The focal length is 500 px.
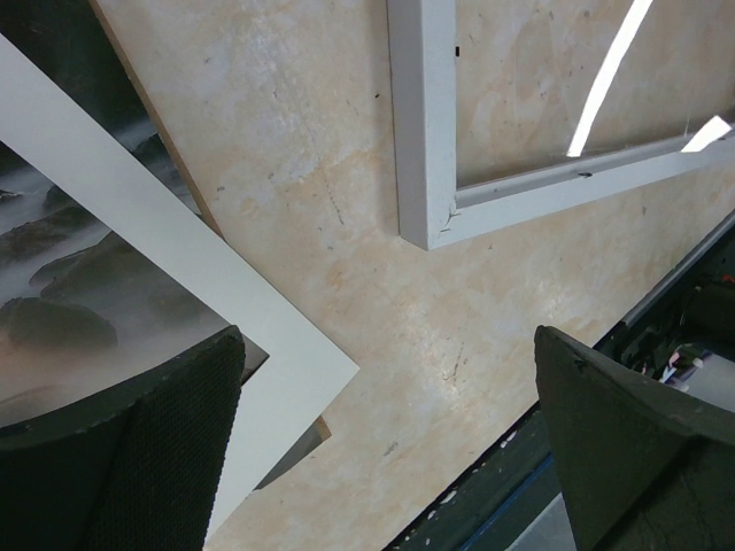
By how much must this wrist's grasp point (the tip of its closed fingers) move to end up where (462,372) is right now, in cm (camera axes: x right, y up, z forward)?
(5.7, -4.5, 17.9)

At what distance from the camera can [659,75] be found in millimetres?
327

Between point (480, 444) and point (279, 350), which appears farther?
point (480, 444)

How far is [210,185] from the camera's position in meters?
0.207

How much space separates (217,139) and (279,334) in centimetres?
9.6

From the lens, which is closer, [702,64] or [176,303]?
[176,303]

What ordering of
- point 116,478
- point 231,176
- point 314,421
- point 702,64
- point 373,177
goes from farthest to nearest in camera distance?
point 702,64
point 314,421
point 373,177
point 231,176
point 116,478

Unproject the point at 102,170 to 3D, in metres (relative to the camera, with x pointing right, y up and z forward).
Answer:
(-0.096, 0.038, 0.183)

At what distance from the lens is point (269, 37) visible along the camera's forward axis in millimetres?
198

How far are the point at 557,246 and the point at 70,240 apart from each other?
282 mm

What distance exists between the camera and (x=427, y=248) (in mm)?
243

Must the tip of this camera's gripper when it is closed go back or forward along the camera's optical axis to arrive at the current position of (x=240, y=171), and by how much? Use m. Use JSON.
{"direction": "forward", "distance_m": 0.062}

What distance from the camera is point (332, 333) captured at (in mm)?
264

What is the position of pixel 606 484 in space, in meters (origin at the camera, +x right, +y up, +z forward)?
(0.048, -0.042, 0.097)

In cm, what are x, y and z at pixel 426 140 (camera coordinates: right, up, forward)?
(2.7, 6.0, 22.1)

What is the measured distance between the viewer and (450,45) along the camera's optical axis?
0.691ft

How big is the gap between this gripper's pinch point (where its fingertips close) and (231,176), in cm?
10.7

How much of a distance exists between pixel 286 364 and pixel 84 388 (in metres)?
0.088

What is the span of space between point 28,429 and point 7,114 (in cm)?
13.2

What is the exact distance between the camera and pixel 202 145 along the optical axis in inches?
7.86

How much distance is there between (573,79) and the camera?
0.288 metres

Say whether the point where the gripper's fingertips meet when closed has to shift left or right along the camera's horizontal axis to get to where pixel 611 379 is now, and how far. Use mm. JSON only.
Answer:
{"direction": "right", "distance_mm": 43}

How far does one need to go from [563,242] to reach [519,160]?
80mm

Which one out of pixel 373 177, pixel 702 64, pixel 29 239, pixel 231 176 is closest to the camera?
pixel 29 239

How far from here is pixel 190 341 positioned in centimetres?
22.3

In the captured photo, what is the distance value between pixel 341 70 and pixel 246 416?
0.171 meters

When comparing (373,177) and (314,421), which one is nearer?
(373,177)
